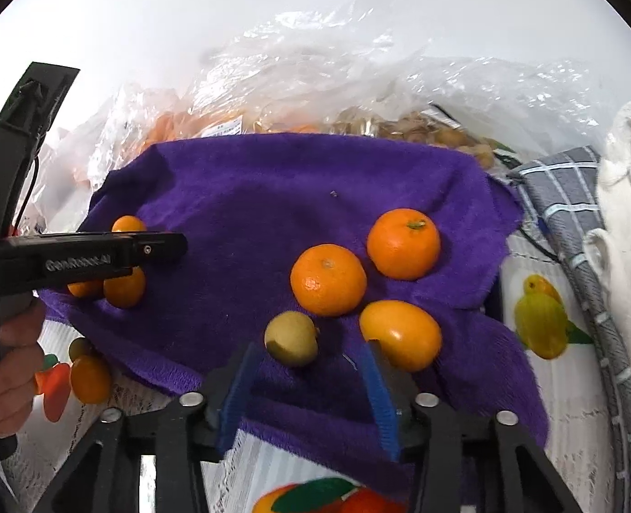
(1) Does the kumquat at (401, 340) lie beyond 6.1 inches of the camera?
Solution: no
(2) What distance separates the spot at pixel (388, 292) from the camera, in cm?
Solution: Roughly 15.4 centimeters.
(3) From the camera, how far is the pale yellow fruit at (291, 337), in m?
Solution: I'd estimate 0.126 meters.
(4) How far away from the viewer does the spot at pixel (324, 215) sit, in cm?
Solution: 20.2 centimeters from the camera.
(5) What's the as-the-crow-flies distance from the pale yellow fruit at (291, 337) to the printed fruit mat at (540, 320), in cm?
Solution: approx 15.9 centimeters
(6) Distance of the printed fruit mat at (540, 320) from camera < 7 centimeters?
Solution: no
